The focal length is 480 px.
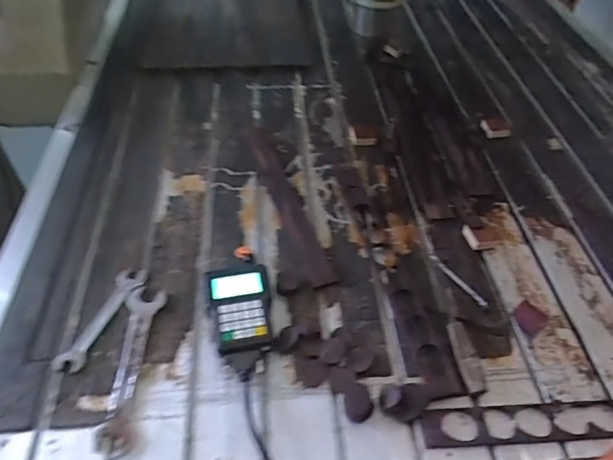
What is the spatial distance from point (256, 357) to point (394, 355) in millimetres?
210

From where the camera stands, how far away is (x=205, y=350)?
28.31 inches

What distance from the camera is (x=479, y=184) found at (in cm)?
104.1

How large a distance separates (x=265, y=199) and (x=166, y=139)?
27.1 cm

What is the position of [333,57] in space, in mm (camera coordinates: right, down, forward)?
(73, -466, 1283)

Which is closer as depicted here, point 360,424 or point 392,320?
point 360,424

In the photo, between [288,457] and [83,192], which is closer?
[288,457]

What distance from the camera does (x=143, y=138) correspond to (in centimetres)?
101.5

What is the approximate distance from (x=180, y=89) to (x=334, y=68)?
1.312 ft

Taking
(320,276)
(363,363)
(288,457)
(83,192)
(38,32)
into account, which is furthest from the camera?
(38,32)

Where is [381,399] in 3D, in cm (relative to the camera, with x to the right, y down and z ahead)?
(10.6, 24.1, 67.5)

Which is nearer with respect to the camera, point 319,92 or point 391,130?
point 391,130

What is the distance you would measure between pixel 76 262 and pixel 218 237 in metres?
0.25

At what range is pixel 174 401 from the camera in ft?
2.19

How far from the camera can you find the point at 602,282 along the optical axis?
2.735 feet

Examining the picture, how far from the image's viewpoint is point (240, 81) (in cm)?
116.6

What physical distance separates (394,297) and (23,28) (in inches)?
42.26

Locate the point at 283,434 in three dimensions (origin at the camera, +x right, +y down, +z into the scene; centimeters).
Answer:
(-3.2, 27.7, 64.3)

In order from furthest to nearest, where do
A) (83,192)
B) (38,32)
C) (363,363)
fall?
(38,32)
(83,192)
(363,363)

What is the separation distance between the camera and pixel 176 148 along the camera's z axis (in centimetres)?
101.2

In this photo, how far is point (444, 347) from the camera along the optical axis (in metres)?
0.72

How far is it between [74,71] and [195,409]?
3.044 ft

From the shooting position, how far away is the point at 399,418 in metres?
0.65
